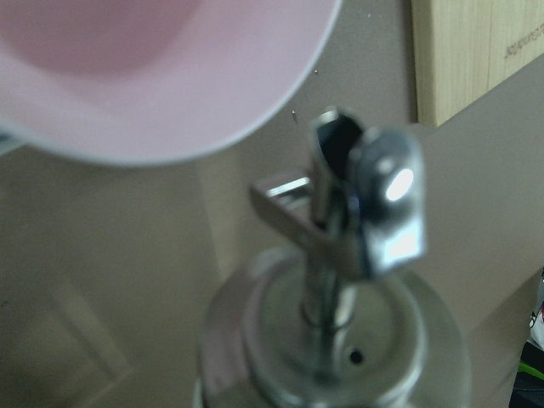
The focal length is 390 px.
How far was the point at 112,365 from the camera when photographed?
0.234 meters

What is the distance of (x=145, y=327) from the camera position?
0.237m

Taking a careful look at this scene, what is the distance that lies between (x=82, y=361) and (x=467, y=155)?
353 mm

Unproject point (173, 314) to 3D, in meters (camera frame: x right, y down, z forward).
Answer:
(-0.062, 0.070, 0.245)

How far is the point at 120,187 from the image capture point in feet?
0.639

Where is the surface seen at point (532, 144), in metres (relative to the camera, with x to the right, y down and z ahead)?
(0.291, -0.065, 0.440)

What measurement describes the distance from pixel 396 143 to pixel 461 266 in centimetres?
42.5

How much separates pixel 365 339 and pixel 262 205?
0.060 metres

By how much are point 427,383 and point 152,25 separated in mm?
148

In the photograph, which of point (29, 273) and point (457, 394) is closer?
point (457, 394)

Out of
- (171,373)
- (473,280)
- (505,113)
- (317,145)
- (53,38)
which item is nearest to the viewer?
(317,145)

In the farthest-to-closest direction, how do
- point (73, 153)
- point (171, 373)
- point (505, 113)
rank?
point (505, 113), point (171, 373), point (73, 153)

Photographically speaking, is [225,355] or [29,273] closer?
[225,355]

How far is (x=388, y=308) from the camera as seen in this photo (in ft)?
0.485

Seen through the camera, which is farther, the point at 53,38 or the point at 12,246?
the point at 12,246

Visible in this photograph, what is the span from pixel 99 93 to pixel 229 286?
0.099m

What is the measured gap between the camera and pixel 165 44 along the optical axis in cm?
11.1

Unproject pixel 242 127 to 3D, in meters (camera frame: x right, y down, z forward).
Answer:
(-0.006, -0.015, 0.078)

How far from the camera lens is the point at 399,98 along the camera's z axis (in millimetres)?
284

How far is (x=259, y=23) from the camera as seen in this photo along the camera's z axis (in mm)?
90

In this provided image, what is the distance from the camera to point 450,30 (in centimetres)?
26.3

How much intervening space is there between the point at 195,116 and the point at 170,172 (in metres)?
0.129

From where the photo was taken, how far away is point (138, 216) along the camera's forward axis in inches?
8.11
